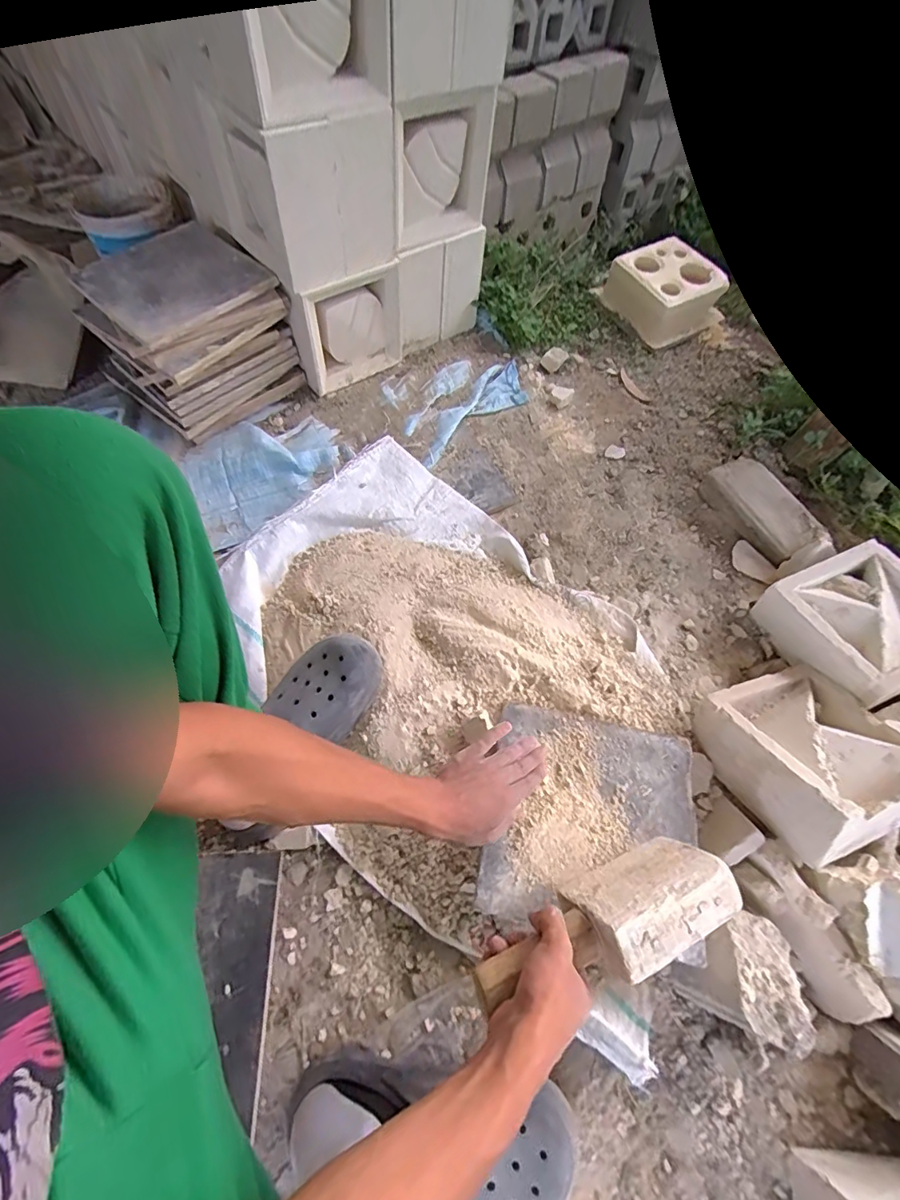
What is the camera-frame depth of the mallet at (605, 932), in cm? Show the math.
Opposite edges: (479, 995), (730, 869)
Physical size across the view ~ 25.9 cm
Size in pixels = sqrt((730 - 479)**2 + (995 - 869)**2) = 281 px
Focal length ~ 490 px
Depth = focal length * physical size / size in pixels = 490 * 25.9 / 281 = 45.2 cm
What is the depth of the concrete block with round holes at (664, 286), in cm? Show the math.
Opposite edges: (620, 255), (701, 331)
Physical size across the view ~ 27.2 cm
Size in pixels = sqrt((701 - 620)**2 + (331 - 255)**2) = 111 px
Depth = focal length * physical size / size in pixels = 490 * 27.2 / 111 = 120.1 cm
